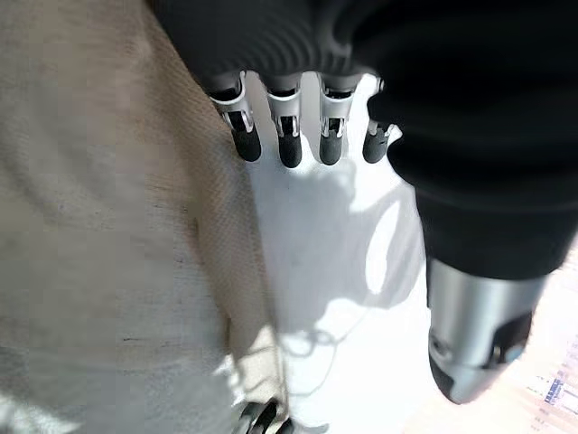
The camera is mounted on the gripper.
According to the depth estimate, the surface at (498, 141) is 4.7 centimeters from the camera.
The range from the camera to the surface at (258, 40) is 6.3 centimeters.
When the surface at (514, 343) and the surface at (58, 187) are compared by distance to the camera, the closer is the surface at (514, 343).
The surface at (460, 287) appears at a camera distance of 6.9 centimeters.
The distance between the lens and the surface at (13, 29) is 12.5 centimeters.
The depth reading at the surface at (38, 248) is 14.3 centimeters.
